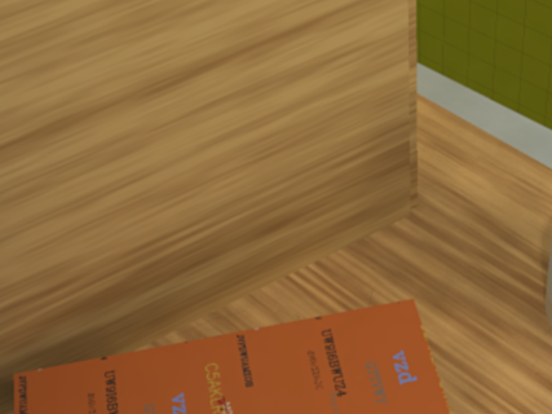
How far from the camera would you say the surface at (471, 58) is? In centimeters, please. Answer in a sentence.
I'd say 107.6 cm.

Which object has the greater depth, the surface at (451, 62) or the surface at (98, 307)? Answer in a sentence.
The more distant is the surface at (451, 62).

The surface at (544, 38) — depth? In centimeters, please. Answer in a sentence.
That's 99.7 cm.

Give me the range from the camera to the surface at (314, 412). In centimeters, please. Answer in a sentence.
The depth is 52.7 cm.

